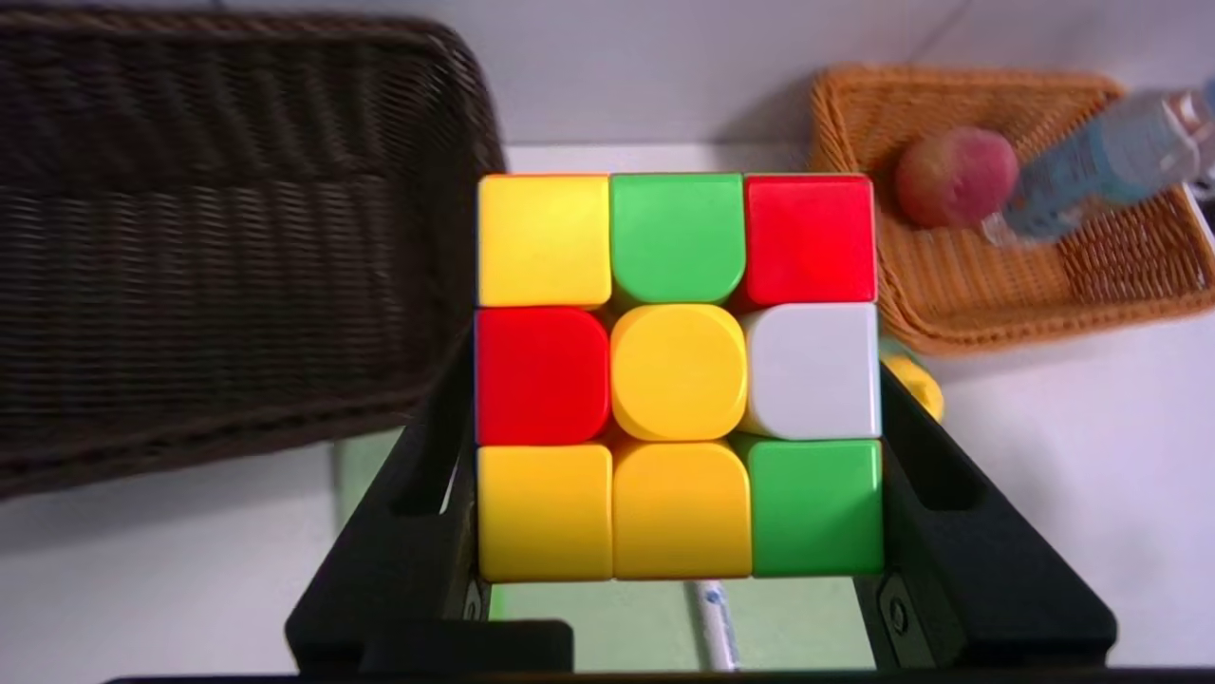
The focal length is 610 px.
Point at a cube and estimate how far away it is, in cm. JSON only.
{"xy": [679, 374], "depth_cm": 8.1}
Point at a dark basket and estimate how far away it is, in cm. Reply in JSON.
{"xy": [219, 238], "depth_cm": 33.9}
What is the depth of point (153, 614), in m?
0.29
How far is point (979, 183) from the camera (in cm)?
40.7
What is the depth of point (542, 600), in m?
0.33
